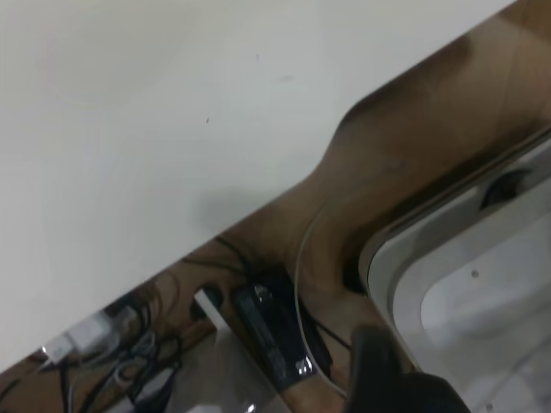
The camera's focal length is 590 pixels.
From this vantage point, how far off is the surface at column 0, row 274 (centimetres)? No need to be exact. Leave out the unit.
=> 40
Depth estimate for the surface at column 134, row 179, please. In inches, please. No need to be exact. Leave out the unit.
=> 16
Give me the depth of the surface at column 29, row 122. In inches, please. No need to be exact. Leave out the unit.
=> 16
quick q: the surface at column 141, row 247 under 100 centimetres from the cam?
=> Yes.
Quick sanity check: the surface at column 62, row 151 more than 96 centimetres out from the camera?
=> No.
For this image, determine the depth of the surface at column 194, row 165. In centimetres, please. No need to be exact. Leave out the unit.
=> 40
